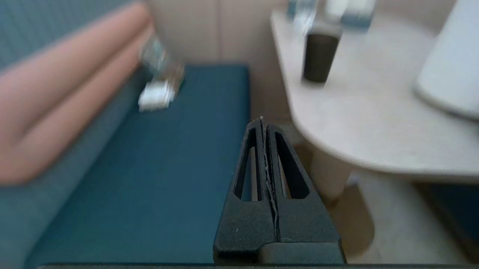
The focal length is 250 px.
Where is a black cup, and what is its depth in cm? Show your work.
Location: (322, 43)
Opposite edges: (315, 82), (324, 34)
Size in the image = √((324 - 315)² + (82 - 34)²) = 49 px
Physical size ≈ 10.4 cm
Depth = focal length × physical size / size in the image = 250 × 10.4 / 49 = 53.1 cm
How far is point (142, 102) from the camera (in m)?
1.01
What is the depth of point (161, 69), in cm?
107.2
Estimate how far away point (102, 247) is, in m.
0.53
